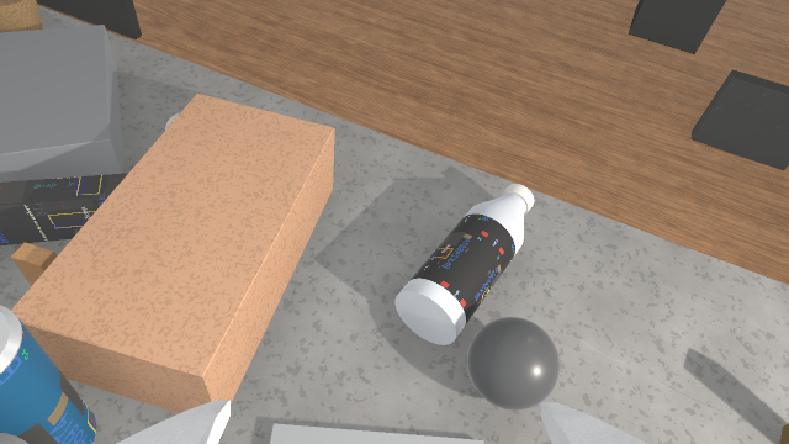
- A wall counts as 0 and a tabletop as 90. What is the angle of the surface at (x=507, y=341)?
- 68°.
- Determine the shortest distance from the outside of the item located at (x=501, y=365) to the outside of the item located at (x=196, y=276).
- 15.7 centimetres.
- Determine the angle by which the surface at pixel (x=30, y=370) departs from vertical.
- 0°.
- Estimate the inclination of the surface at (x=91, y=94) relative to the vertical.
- 90°.
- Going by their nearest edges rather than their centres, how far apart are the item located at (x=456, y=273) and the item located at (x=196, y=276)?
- 9.3 centimetres.
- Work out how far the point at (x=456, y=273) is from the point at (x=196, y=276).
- 19.0 centimetres.
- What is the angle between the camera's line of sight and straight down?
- 41°.
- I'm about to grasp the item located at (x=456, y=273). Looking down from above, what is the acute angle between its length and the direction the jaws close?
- 55°.
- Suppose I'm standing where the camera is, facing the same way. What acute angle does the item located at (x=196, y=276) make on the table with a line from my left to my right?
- 76°.
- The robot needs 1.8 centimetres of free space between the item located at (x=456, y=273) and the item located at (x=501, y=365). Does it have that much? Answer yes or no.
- No.
